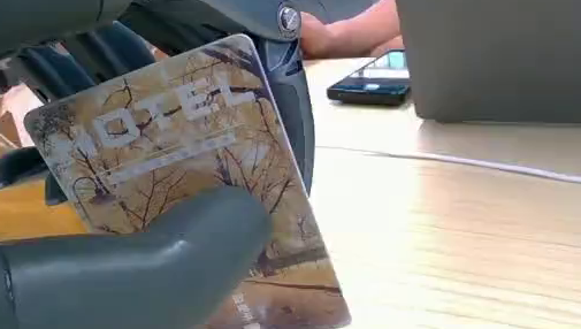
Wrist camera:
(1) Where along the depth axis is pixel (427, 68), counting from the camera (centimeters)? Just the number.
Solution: 36.3
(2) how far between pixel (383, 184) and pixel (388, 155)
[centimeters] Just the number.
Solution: 4.3
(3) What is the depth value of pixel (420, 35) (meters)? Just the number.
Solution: 0.345
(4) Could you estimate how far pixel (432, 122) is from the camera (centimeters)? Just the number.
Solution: 40.2
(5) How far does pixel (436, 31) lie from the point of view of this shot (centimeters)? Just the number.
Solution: 34.0
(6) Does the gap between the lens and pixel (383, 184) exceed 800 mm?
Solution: no
